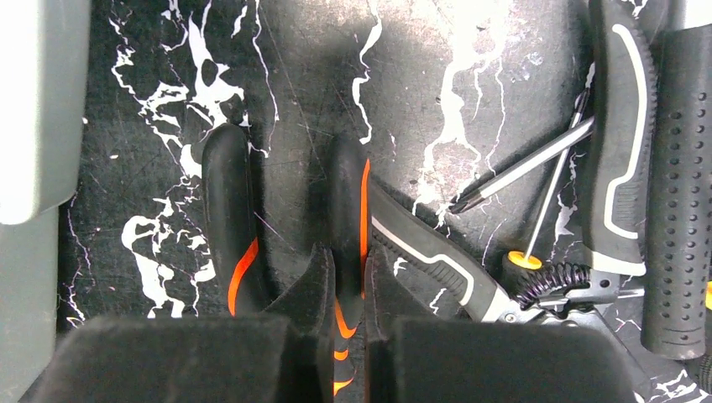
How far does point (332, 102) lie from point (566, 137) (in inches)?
3.79

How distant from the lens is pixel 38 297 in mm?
158

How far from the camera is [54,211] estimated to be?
0.15 metres

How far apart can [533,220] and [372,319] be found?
0.12 meters

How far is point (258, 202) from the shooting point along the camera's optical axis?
0.16 m

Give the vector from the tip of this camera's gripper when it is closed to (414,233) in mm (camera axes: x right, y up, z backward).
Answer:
(26, 7, -1)

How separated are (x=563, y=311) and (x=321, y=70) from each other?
5.56 inches

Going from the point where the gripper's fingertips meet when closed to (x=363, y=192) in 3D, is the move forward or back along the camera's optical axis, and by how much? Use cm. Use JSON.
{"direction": "back", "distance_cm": 2.5}

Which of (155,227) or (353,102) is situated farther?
(155,227)

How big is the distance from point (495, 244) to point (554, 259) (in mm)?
30

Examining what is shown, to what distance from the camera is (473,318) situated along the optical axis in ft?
0.51

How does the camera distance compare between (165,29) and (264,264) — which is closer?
(165,29)

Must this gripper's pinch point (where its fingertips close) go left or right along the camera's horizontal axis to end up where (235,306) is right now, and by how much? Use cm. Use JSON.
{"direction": "left", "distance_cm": 4.9}

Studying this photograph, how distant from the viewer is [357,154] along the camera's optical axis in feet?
0.39

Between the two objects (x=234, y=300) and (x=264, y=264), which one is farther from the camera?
(x=264, y=264)

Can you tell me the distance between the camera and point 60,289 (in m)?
0.18

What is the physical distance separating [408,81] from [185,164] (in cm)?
10.0

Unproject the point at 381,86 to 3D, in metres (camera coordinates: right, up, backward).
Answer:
(0.010, 0.047, -0.144)

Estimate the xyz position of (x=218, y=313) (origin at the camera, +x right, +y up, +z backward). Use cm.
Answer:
(-7.2, -5.6, -18.8)

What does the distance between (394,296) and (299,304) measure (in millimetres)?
23

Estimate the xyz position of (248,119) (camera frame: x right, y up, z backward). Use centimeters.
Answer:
(-4.5, 3.5, -14.9)

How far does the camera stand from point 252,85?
0.14 m

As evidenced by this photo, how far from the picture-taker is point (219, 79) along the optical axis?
14.3cm

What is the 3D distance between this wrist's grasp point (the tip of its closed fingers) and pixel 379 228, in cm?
1.5

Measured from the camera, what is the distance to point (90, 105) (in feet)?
0.48
